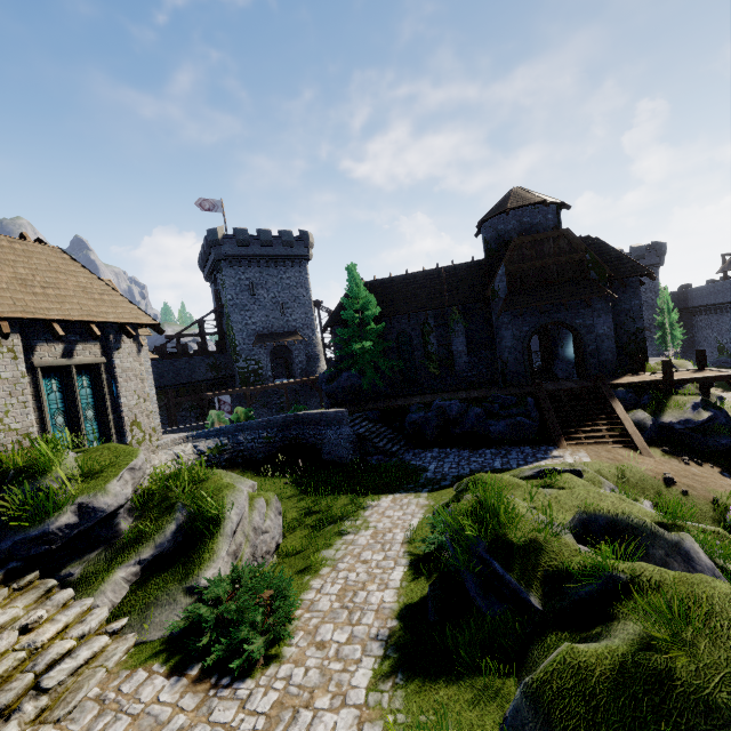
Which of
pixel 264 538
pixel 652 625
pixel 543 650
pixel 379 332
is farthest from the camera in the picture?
pixel 379 332

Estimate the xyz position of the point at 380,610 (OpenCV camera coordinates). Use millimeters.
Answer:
(297, 4718, 7039)

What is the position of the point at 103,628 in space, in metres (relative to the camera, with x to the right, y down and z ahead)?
(-4.57, 4.59, 6.38)

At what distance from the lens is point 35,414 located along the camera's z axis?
443 inches

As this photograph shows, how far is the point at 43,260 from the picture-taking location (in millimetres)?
12984

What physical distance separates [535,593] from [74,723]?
6.80 metres

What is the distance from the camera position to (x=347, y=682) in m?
5.46

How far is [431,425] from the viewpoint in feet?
65.9

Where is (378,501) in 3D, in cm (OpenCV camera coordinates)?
(47, 492, 1316)

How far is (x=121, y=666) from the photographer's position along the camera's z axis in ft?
19.3

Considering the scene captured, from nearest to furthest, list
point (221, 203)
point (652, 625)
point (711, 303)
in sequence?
point (652, 625) → point (221, 203) → point (711, 303)

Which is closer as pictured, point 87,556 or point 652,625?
point 652,625

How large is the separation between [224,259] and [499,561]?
40.2 m

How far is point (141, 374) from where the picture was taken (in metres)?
15.0

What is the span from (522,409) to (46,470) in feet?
60.7

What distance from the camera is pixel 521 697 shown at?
4223mm

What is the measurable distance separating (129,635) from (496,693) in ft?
20.0

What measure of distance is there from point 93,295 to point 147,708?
44.0 ft

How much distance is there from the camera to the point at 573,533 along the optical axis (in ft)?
25.2

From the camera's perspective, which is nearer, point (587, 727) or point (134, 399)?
point (587, 727)

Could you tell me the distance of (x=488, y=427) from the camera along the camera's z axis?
18672mm

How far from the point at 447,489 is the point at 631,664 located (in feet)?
31.7

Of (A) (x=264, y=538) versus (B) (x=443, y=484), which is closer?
(A) (x=264, y=538)
